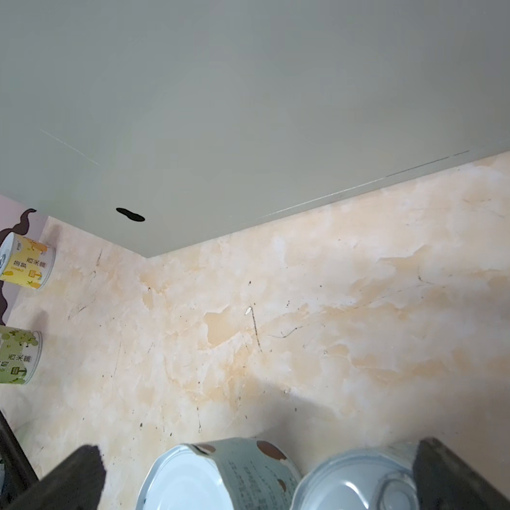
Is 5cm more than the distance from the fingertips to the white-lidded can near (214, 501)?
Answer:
No
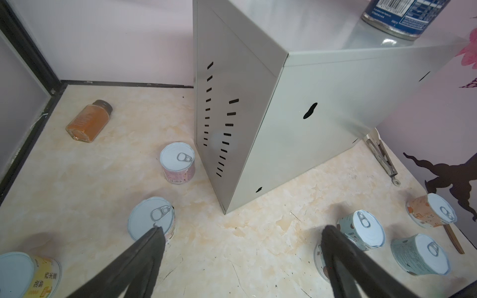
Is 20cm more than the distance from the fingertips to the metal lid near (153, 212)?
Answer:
No
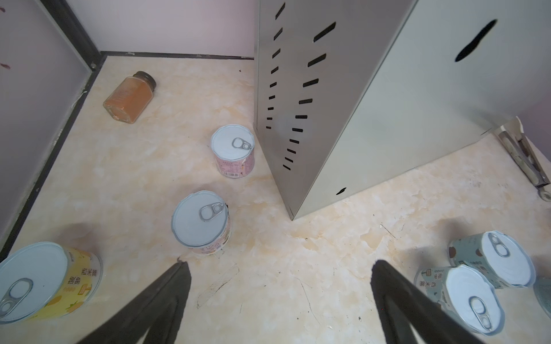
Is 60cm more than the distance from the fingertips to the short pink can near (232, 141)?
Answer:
Yes
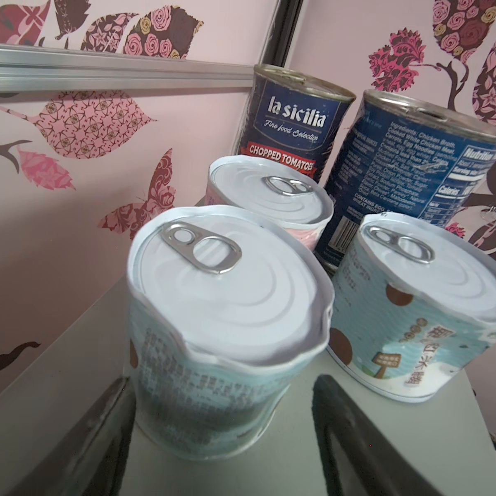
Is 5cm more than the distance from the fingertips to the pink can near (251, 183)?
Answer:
No
